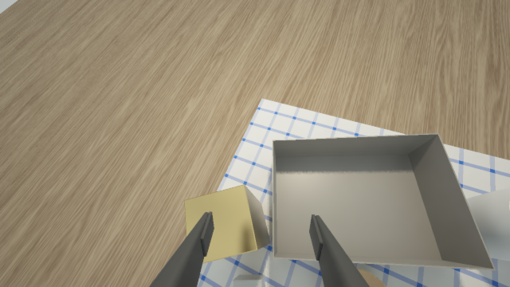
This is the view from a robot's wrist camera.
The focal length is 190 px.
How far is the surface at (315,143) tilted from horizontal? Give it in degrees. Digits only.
89
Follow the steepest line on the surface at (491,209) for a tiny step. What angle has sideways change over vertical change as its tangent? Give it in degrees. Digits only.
2
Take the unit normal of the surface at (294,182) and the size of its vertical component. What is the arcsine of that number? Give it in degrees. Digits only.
90
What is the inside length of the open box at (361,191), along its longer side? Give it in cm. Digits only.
23.8
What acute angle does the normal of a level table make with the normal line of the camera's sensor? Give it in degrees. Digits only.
27
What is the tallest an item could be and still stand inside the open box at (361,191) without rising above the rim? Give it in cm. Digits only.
7.9
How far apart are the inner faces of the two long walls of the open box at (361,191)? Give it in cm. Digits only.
16.5
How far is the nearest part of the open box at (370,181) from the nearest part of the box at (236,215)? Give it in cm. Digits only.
0.9
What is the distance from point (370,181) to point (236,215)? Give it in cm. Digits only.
26.2
